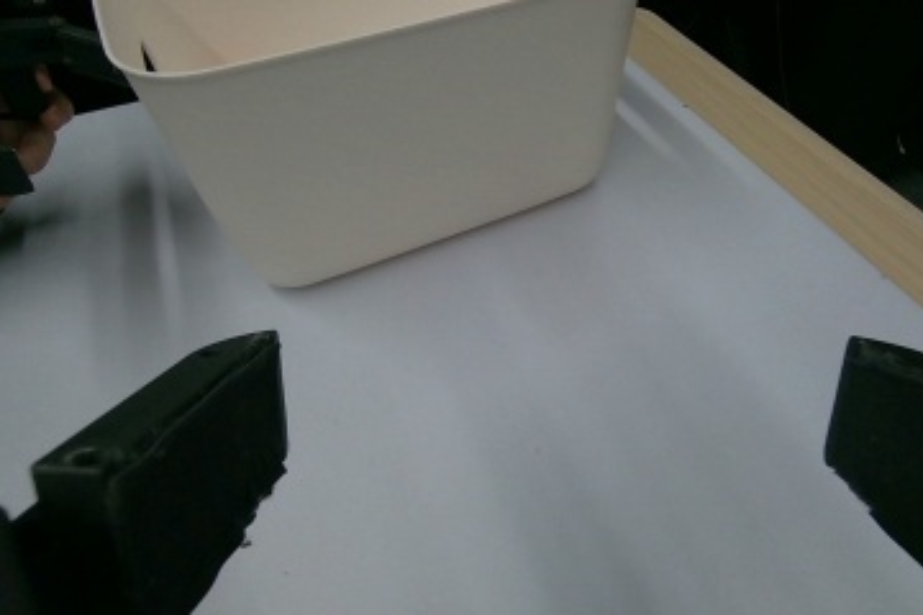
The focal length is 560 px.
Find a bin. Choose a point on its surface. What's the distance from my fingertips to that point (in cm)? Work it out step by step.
Where the fingertips would meet: pixel (543, 339), depth ~ 11.2 cm
Bin: pixel (380, 129), depth ~ 26.7 cm
Ahead = object depth - fingertip depth = 26.7 - 11.2 = 15.5 cm
Right of the fingertips ~ -6.6 cm
Down from the fingertips ~ -9.2 cm
Total distance = sqrt(ahead**2 + right**2 + down**2) = sqrt(15.5**2 + (-6.6)**2 + (-9.2)**2) = 19.2 cm
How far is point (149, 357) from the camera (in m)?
0.311
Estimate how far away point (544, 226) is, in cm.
36.7
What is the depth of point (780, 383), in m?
0.293
